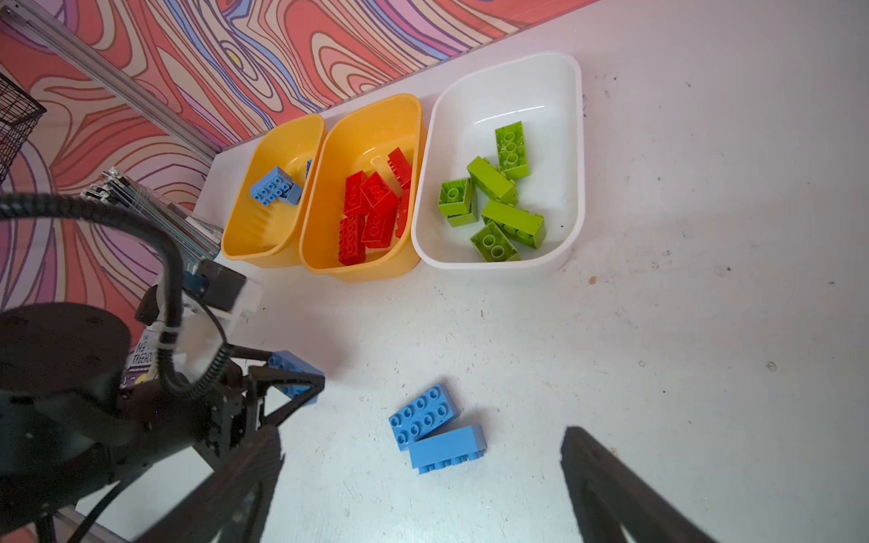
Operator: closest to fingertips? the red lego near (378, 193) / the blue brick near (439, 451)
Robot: blue brick
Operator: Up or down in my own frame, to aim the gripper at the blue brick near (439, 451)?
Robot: down
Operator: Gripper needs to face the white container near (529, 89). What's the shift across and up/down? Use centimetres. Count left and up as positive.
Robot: [-14.1, +10.4]
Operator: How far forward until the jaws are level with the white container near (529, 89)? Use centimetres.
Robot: 36.1
